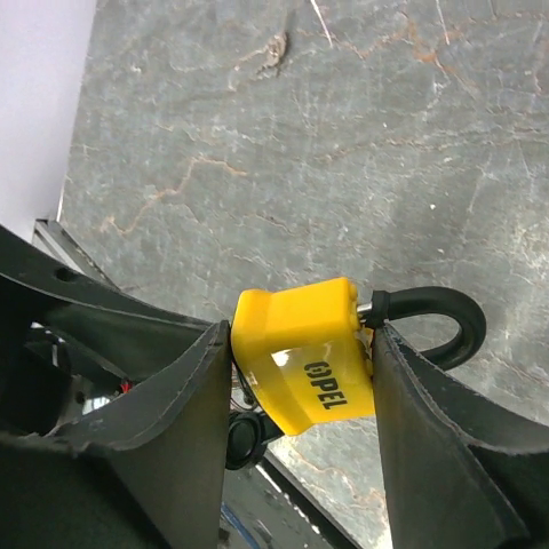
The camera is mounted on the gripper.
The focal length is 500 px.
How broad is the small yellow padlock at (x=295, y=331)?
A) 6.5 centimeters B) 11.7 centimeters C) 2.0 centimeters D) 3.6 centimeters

D) 3.6 centimeters

